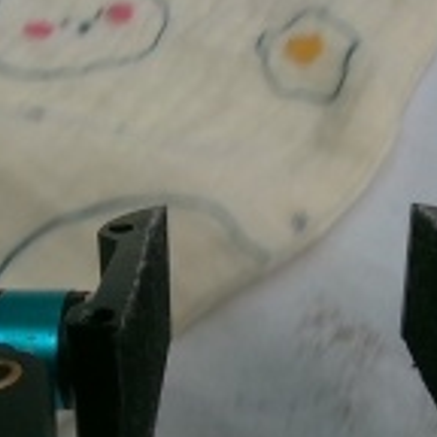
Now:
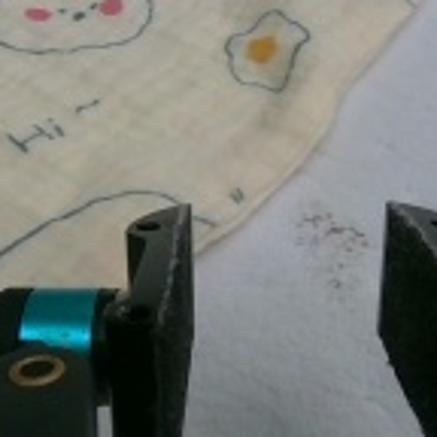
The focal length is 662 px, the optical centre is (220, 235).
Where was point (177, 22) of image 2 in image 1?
[197, 31]
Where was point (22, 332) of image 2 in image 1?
on the gripper
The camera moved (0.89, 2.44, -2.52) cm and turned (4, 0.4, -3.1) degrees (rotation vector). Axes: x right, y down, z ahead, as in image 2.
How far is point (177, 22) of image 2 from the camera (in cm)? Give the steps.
Same point in image 1: (197, 31)
Lens distortion: small
With the camera's turn undone = (197, 31) rotated by (-4, -0.4, 3.1) degrees = (202, 80)
Parallax in y = 80 - 22 = 58 px
Pixels from centre = 80 - 235 = -155 px
Depth = (focal length * move down - pixels from centre * move ahead) / parallax = (662 * 2.44 - (-155) * (-2.52)) / 58 = (1615.28 - 390.6) / 58 = 1224.68 / 58 = 21.1 cm
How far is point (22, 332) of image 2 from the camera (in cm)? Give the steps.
Same point in image 1: it moves with the camera, so can't triangulate
Estimated depth: about 7.8 cm
